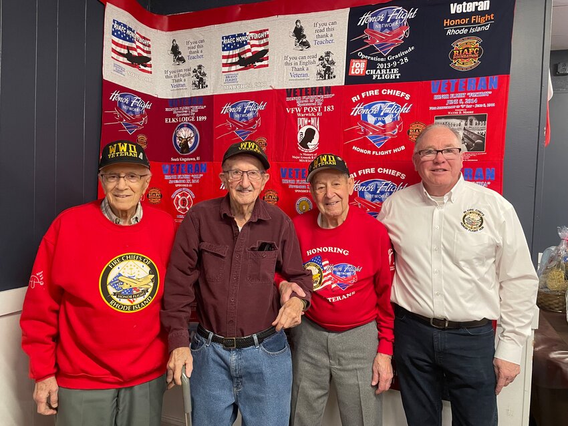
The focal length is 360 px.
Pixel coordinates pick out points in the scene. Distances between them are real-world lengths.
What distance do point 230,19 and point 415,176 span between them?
1.53m

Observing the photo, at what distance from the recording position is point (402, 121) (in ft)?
6.63

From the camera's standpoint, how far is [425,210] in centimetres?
175

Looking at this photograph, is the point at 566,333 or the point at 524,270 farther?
the point at 566,333

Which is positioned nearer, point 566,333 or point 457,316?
point 457,316

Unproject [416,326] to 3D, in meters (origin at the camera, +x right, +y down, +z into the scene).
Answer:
(0.62, 0.53, 1.71)

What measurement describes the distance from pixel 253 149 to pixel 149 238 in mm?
590

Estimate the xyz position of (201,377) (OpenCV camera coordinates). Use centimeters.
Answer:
(-35, 69, 152)

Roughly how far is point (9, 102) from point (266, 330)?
5.26ft

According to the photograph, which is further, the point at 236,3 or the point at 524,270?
the point at 236,3

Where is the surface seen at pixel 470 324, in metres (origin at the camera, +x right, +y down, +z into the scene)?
(0.85, 0.50, 1.65)

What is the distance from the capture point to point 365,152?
209 cm

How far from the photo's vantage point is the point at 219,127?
2.38 meters

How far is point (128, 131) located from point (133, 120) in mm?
83

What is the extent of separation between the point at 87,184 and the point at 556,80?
15.5ft

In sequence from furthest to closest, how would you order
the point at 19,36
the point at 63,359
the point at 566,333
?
the point at 566,333 > the point at 19,36 > the point at 63,359

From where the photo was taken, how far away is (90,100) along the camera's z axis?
7.19ft

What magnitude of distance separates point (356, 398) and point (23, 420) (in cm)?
162

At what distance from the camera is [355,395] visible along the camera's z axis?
167cm

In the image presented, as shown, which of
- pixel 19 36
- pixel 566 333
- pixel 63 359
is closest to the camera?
pixel 63 359

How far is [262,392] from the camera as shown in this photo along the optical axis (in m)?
1.50

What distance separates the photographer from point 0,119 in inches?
66.2

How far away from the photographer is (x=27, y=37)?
1787mm
